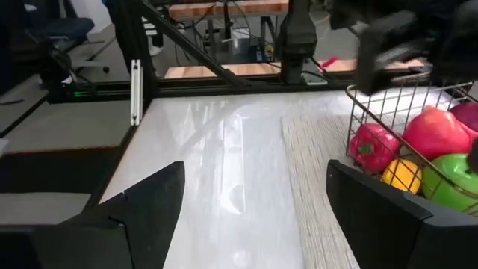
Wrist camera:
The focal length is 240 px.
> Which way should a wrist camera swing, right or left, to re-center its view from the green apple to the red pepper near <374, 146>?
Left
> Would pulling the green apple toward the red pepper near <374, 146> mean dragging it to the right in the image?
No
